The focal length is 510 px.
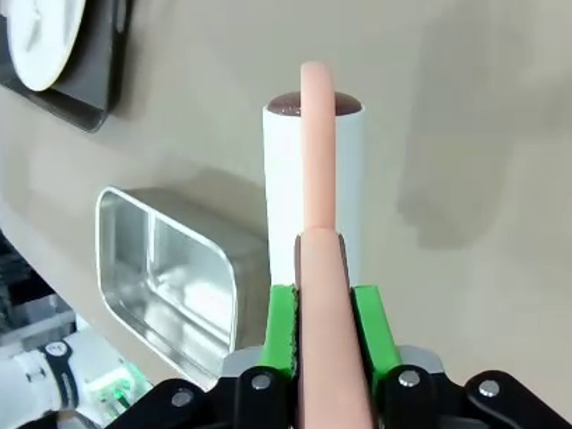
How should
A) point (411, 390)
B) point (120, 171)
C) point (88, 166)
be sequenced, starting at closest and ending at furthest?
point (411, 390) < point (120, 171) < point (88, 166)

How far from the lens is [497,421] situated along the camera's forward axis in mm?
99

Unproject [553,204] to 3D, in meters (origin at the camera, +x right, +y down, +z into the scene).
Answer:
(0.141, -0.004, 0.242)

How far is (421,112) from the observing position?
28.4cm

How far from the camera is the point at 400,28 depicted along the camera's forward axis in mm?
282

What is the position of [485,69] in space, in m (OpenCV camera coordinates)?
(0.109, -0.079, 0.254)

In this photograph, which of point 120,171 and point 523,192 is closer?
point 523,192

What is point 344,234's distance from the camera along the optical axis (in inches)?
8.53

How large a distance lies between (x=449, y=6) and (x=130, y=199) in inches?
10.99

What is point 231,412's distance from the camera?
0.115 metres

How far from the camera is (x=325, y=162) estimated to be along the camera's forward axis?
0.187m

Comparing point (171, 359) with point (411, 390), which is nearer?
point (411, 390)

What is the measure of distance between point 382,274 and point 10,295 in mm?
1892

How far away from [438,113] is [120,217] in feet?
0.994

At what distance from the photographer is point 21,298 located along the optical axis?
1843 mm

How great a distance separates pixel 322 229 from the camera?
0.613ft

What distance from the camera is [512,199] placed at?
0.844 ft

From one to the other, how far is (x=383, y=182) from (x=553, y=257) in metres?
0.113

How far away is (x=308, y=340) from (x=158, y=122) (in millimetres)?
356

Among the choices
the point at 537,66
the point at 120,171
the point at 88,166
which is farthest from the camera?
the point at 88,166

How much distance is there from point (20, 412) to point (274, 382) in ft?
2.613

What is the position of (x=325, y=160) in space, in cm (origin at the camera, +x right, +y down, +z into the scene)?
(1.4, -2.0, 18.6)

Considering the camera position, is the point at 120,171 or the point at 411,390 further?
the point at 120,171
